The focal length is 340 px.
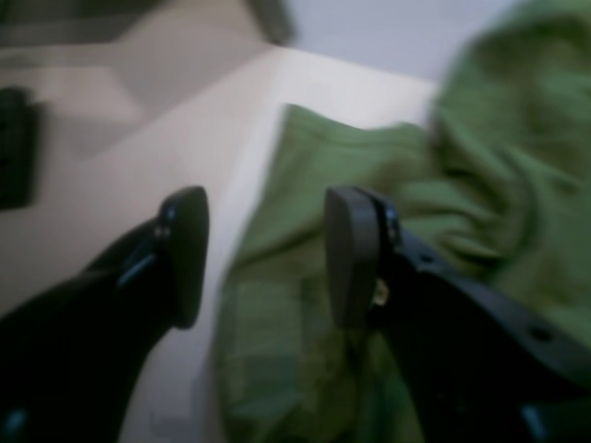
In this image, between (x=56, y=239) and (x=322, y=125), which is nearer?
(x=322, y=125)

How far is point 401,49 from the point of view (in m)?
0.235

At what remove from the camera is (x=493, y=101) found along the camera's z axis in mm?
210

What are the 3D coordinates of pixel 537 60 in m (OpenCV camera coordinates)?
(0.141, -0.094, 0.205)

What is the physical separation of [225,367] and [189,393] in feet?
0.125

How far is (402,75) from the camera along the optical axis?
9.10 inches

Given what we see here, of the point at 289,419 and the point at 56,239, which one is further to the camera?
the point at 56,239

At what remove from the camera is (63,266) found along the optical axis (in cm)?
32.9

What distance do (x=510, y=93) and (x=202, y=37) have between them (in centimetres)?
25.7

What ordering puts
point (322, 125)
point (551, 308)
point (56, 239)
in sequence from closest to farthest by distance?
point (551, 308) → point (322, 125) → point (56, 239)

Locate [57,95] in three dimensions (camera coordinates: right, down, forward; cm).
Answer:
(-29.2, -15.5, 39.1)

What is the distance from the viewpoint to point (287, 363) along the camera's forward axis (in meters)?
0.223

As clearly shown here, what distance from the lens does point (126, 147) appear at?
32.3cm

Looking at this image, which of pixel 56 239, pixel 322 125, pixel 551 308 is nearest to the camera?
pixel 551 308

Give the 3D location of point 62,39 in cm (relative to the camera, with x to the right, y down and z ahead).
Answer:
(-29.7, -23.2, 40.6)

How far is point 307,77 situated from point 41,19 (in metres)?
0.433

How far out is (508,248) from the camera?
0.193 m

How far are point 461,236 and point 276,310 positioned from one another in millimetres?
127

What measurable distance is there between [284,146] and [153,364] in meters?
0.204

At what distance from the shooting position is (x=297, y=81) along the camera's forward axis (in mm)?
261

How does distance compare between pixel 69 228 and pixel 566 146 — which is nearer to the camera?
pixel 566 146

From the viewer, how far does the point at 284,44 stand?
270 mm

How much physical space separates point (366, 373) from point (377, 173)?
12.5 centimetres
